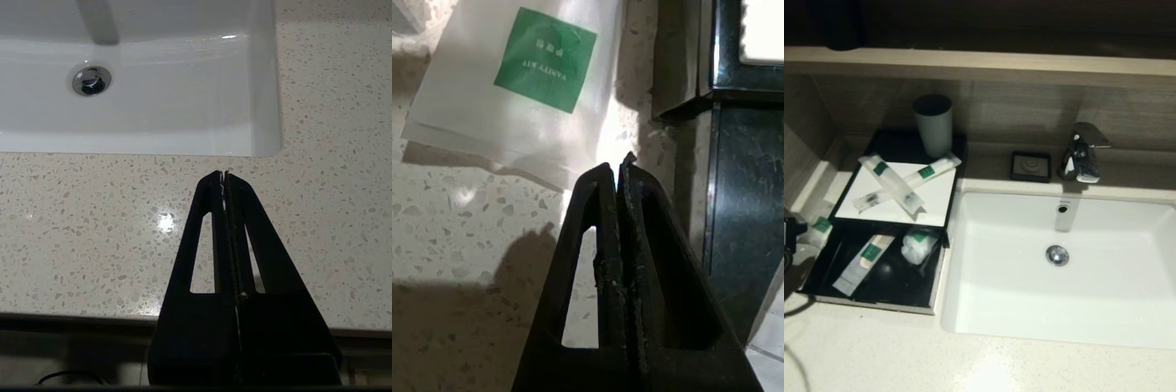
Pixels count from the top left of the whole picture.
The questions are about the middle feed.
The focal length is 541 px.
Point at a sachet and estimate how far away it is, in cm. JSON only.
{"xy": [528, 81], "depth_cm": 17.6}
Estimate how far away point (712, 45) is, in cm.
13.6
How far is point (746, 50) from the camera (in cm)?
13.6
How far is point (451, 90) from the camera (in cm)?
17.1
